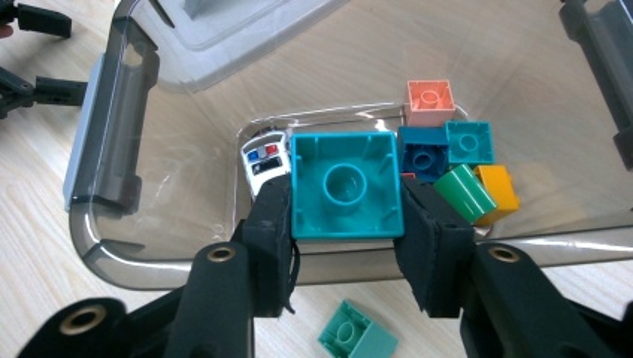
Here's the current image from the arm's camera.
Question: the depth at the toy police car at pixel <264, 158>, in cm? No need to be exact.
Answer: 22cm

Question: How far away from the viewer does the yellow block at pixel <499, 185> sit, in cm? No need to be exact.
Answer: 21cm

Question: What's the difference between how far the green block at pixel <465, 193> is and how far the point at <476, 312> is from the camera, in cm? No need to be exact.
Answer: 13cm

Question: I need the depth offset of the orange block at pixel <429, 100> relative to the point at <288, 191>, please. Answer in cm. No need to be exact.
Answer: 15cm

Question: Please estimate how far the dark blue block at pixel <421, 154> lies from the green block at pixel <465, 193>. Answer in cm. No need to be exact.
Answer: 4cm

Question: Report the depth value at the small teal block at pixel <469, 142>. Answer in cm. No need to be exact.
Answer: 23cm

